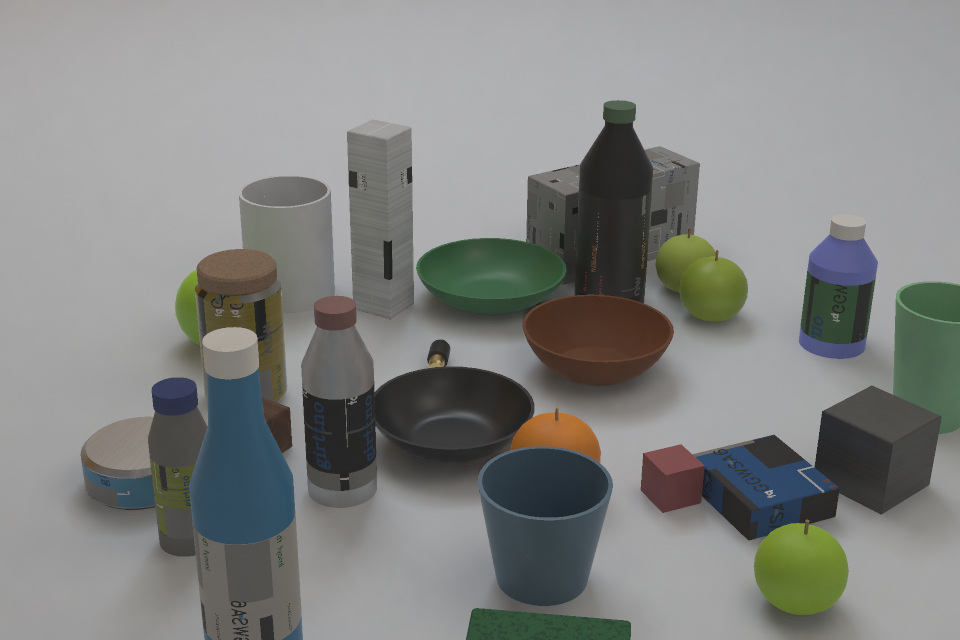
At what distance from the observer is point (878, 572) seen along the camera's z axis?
3.131ft

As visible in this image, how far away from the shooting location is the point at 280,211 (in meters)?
1.269

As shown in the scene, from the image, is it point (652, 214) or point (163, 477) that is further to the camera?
point (652, 214)

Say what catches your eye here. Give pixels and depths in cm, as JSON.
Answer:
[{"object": "cube", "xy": [672, 478], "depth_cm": 100.7}, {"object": "plug", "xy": [438, 354], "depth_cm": 120.9}]

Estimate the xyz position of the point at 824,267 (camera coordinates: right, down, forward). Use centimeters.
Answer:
(30.4, -4.6, 121.1)

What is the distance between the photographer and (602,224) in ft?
4.202

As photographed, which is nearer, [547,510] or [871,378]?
[547,510]

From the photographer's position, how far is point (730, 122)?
6.083 ft

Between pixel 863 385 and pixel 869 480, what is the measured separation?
0.643 ft

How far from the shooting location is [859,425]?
1.011m

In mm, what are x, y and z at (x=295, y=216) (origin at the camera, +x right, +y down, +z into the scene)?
(-171, -96, 1274)

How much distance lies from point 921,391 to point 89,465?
2.141 feet

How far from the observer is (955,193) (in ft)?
5.314

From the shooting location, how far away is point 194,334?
1216mm

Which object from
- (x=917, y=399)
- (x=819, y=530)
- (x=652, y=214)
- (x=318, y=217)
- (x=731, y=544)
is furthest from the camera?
(x=652, y=214)

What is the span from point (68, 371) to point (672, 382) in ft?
1.739

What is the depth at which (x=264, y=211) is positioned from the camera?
1271 millimetres

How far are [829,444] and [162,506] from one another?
1.615ft
